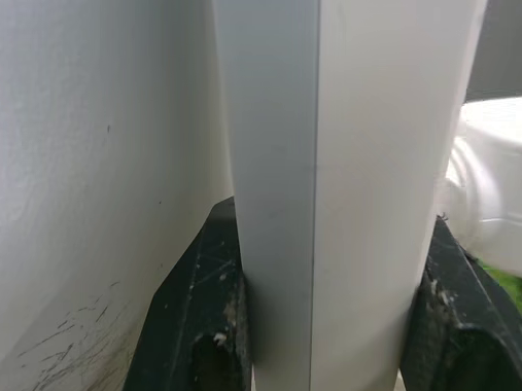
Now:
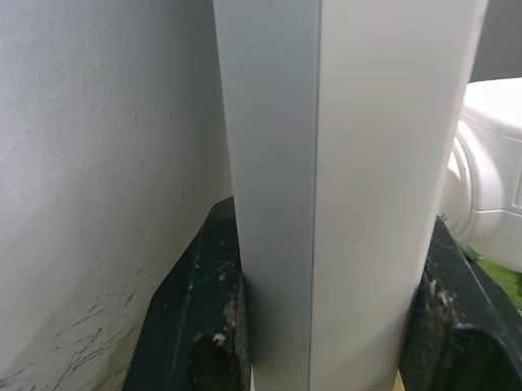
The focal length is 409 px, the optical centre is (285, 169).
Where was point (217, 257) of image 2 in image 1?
on the gripper
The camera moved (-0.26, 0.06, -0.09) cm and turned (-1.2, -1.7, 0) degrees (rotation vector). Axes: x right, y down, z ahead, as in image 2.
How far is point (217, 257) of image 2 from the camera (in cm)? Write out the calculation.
In image 1: it moves with the camera, so can't triangulate
Depth by eye ≈ 6.7 cm
